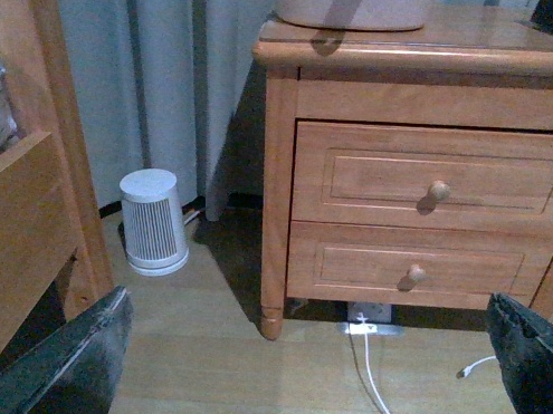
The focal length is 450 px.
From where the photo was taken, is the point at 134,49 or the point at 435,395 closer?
the point at 435,395

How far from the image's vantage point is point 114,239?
100.3 cm

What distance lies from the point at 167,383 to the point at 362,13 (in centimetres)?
58.4

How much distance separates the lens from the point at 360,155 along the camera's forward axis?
557 mm

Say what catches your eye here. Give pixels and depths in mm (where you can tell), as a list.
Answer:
- small white ribbed appliance (154, 221): 872 mm
- white cable (370, 377)

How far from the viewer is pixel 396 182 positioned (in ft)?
1.869

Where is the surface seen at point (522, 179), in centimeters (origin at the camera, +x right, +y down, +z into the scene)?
(30.5, -3.5, 55.5)

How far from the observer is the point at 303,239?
0.633m

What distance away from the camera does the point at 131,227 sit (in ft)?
2.912

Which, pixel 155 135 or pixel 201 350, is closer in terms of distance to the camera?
pixel 201 350

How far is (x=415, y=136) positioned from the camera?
1.774ft

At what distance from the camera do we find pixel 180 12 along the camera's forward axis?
0.830 meters

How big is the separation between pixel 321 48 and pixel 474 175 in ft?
0.821

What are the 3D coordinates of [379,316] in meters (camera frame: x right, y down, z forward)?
(0.180, 0.192, 0.782)

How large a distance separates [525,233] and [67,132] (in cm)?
59.6

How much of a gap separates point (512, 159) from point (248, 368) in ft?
1.591

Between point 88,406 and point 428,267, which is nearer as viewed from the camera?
point 88,406

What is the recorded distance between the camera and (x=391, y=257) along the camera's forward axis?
0.632 meters
